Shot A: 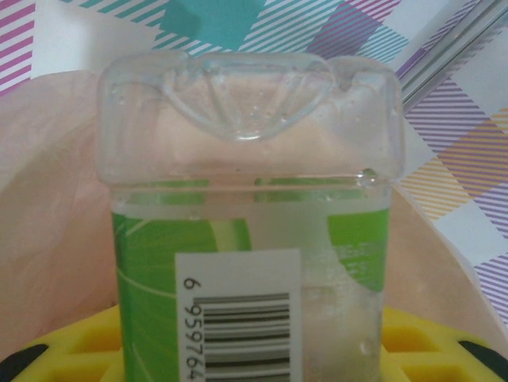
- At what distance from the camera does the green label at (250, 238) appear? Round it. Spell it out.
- five centimetres
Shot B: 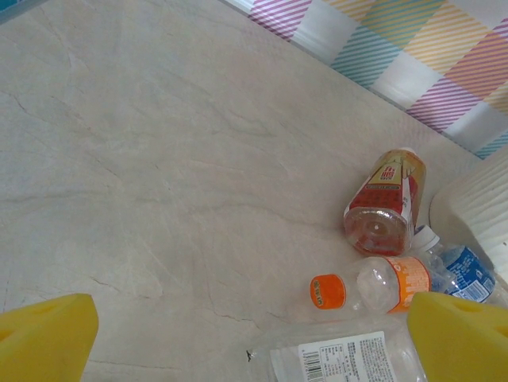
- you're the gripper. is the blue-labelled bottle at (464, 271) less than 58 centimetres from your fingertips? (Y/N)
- Y
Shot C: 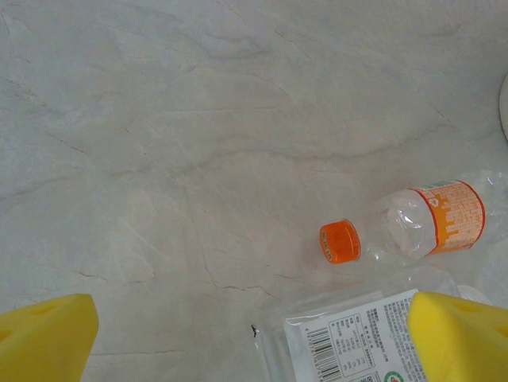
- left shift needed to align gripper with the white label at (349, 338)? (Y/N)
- N
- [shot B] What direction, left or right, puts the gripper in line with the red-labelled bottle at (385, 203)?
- right
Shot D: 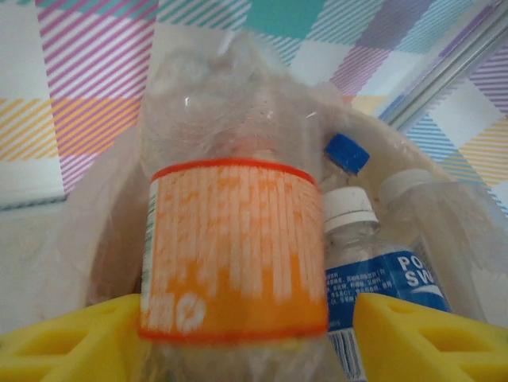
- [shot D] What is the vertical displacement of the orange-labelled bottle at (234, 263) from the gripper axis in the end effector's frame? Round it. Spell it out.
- up by three centimetres
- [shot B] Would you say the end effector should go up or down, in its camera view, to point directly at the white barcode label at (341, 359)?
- down
